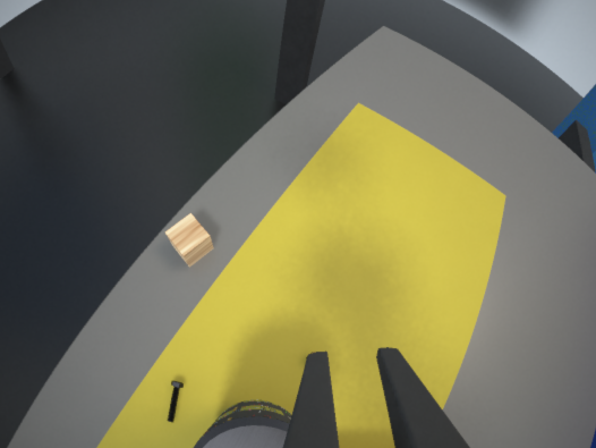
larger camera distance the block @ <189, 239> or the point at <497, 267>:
point at <497, 267>
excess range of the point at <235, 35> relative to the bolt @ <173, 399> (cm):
173
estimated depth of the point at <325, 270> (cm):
29
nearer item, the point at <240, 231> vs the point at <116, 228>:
point at <240, 231>
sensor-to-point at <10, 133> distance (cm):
135
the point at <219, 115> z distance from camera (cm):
156
